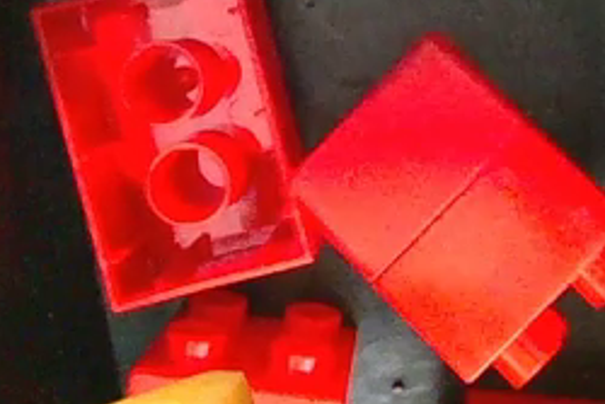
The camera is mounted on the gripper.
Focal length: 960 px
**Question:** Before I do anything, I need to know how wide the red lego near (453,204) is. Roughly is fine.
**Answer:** 4 centimeters

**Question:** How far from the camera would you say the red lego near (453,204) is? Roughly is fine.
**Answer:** 13 centimeters

